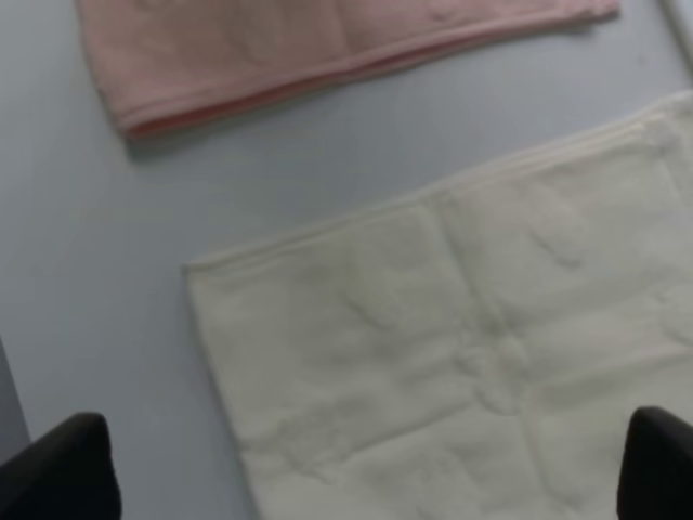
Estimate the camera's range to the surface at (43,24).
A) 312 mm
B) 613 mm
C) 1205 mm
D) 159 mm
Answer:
A) 312 mm
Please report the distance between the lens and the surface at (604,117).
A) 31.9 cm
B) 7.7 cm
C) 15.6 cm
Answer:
A) 31.9 cm
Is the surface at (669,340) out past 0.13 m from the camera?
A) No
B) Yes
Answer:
B) Yes
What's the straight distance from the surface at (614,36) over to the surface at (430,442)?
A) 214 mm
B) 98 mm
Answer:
A) 214 mm
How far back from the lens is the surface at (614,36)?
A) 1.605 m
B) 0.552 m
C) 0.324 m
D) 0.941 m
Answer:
C) 0.324 m
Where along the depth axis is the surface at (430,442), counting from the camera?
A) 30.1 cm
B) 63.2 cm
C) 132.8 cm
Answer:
A) 30.1 cm
